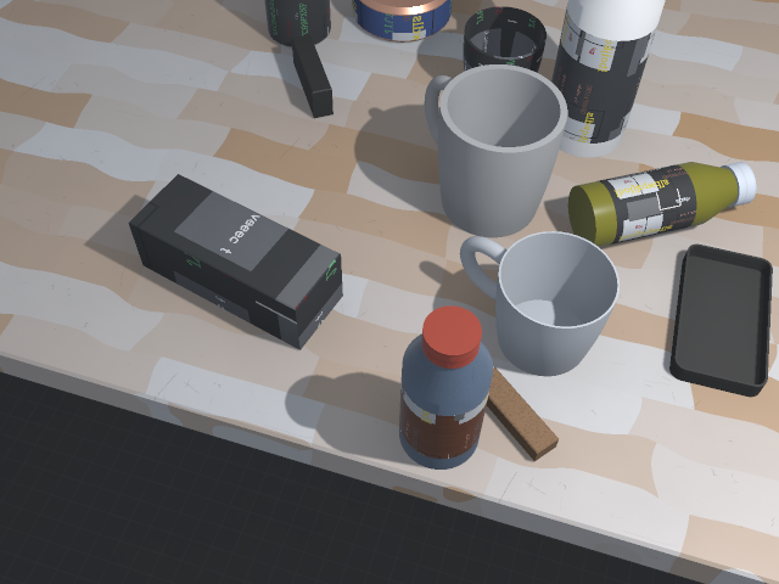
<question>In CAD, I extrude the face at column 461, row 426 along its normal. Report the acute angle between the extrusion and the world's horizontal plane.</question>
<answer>0 deg.</answer>
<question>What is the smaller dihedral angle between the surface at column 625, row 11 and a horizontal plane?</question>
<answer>64 deg.</answer>
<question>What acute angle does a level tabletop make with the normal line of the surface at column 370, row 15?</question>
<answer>0 deg.</answer>
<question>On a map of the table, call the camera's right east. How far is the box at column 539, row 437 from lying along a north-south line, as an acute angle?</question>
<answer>36 deg.</answer>
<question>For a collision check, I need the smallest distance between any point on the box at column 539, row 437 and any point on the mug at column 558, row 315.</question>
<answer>0.5 inches.</answer>
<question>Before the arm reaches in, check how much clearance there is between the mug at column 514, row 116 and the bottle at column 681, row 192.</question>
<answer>0.7 inches.</answer>
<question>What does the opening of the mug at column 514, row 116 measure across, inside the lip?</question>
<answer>2.9 inches.</answer>
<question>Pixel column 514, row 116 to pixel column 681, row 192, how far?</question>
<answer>4.9 inches.</answer>
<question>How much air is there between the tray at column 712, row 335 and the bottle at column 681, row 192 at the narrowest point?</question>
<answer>0.6 inches.</answer>
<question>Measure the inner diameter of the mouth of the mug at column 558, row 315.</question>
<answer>2.7 inches.</answer>
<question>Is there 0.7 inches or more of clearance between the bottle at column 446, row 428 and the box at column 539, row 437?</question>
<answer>Nope.</answer>
